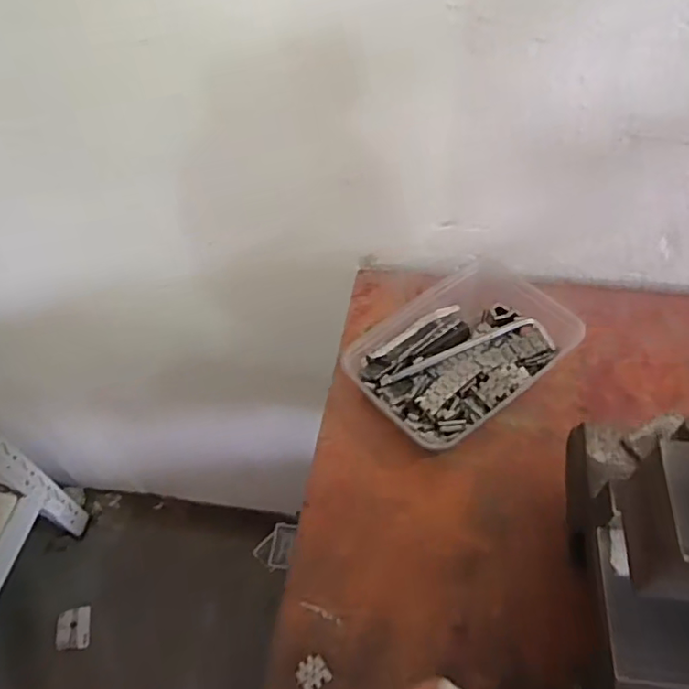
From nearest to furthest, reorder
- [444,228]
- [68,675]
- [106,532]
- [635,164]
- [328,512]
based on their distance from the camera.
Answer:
[328,512] < [635,164] < [444,228] < [68,675] < [106,532]

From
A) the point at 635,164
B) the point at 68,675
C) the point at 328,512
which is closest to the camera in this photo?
the point at 328,512

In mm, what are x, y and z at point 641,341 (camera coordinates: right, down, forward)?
(246, -2, 474)

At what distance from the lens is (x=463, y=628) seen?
35.1 centimetres

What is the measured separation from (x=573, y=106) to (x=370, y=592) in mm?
360

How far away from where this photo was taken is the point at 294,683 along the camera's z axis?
0.333 m

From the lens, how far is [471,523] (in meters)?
0.390

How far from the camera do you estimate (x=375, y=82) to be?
1.421 feet

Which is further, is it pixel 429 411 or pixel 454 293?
pixel 454 293

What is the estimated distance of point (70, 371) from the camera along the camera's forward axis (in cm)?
87.7

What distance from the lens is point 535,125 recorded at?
424 millimetres

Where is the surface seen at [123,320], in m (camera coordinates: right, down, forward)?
(-0.301, -0.031, 0.793)

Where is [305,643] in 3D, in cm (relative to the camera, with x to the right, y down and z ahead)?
(-2.4, 18.6, 34.6)

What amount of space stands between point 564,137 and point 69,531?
107.6cm

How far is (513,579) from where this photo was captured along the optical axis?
0.364 meters

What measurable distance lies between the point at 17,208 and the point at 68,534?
2.414 ft

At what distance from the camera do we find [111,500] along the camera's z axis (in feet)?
3.919

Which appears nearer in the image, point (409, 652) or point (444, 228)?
point (409, 652)

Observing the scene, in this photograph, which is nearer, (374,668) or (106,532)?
(374,668)

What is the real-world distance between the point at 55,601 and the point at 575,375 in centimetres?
103.8

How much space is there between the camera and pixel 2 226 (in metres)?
0.635

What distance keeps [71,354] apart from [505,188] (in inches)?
26.38

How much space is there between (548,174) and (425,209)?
0.104 metres
